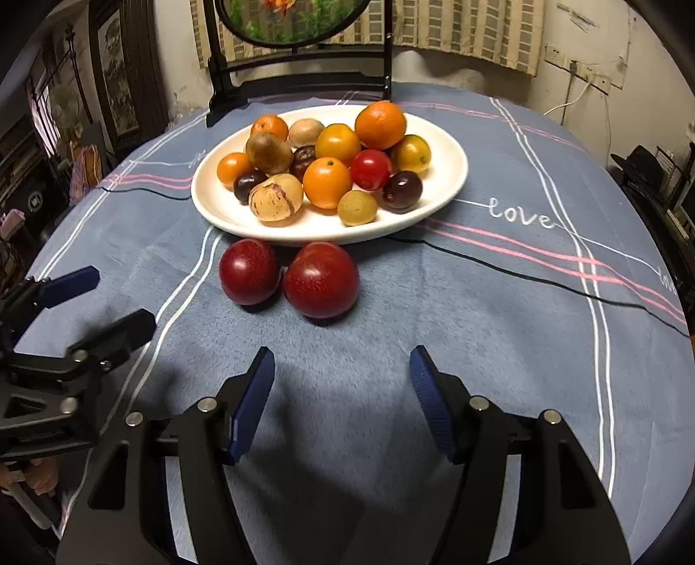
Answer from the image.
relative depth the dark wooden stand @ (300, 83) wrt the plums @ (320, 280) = 26.7 cm
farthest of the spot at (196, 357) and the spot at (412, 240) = The spot at (412, 240)
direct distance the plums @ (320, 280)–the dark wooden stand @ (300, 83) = 46.8 cm
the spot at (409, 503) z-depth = 8.9 cm
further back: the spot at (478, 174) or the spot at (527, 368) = The spot at (478, 174)
